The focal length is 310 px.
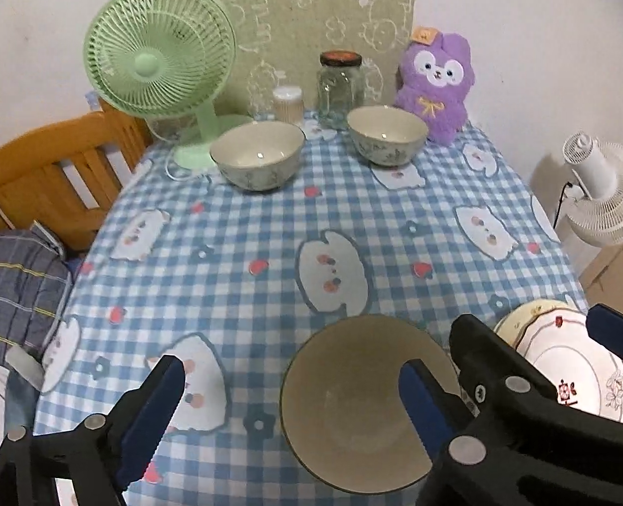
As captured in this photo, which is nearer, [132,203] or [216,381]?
[216,381]

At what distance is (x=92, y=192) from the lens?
0.66 metres

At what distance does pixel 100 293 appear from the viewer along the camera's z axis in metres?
0.32

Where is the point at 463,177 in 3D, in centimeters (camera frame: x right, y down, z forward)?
(24.9, -12.6, 44.7)

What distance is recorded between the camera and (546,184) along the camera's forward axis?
715 millimetres

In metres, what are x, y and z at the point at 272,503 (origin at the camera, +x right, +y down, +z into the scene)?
(-0.029, 0.204, 0.188)

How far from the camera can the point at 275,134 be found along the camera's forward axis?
16.68 inches

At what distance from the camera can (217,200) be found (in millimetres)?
418

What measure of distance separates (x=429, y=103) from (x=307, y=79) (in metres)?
0.23

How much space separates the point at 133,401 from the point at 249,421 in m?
0.19

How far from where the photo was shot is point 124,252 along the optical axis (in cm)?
35.9

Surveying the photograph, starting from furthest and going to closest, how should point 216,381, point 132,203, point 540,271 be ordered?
point 132,203 > point 540,271 > point 216,381

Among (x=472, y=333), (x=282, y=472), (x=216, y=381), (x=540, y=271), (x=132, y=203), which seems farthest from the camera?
(x=132, y=203)

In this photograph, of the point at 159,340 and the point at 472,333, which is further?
the point at 159,340

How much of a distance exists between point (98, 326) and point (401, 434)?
0.34 meters

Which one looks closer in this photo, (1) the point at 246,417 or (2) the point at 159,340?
(1) the point at 246,417

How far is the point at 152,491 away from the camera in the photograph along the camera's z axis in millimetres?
184

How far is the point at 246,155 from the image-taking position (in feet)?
1.40

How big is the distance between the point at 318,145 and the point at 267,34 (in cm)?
24.2

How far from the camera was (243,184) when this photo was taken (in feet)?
1.25

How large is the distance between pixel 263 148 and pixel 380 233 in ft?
0.69

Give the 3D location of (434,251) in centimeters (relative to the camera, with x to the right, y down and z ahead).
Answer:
(14.8, -0.3, 35.0)

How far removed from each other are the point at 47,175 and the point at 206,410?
2.590 ft
